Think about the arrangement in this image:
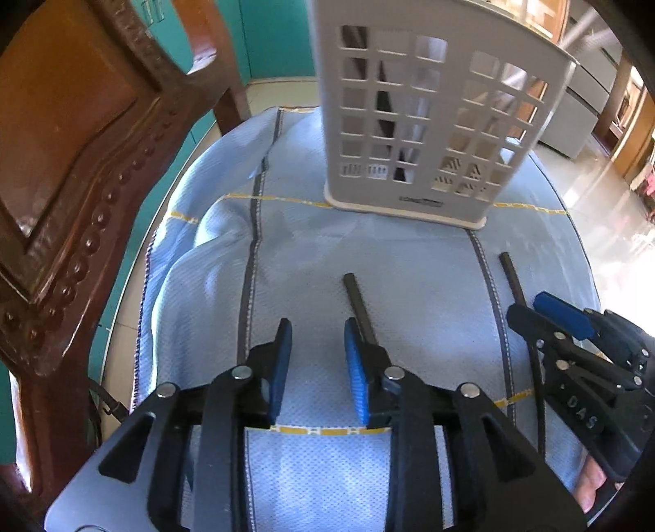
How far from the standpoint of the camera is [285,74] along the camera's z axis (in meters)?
1.161

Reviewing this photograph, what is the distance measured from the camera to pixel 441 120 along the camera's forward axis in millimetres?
111

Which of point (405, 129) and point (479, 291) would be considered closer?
point (405, 129)

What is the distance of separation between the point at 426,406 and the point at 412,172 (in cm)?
13.9

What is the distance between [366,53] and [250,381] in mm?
143

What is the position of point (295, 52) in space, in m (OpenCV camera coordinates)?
(-0.115, -1.175, 1.023)

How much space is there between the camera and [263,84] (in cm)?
117.7

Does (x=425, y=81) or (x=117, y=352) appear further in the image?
(x=117, y=352)

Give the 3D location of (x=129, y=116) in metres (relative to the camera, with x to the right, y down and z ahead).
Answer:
(-0.142, -0.114, 0.127)

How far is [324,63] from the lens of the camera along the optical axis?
0.093 m

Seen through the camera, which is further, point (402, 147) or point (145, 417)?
point (402, 147)

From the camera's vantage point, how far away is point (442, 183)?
150 mm

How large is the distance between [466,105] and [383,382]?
139mm

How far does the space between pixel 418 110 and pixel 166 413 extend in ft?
0.562

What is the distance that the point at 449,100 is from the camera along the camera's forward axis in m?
0.098

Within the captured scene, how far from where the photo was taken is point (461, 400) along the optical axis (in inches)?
2.40

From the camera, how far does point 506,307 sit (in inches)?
5.52

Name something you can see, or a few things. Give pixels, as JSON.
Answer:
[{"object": "stick", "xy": [360, 307]}, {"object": "carved wooden chair", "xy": [74, 184]}]
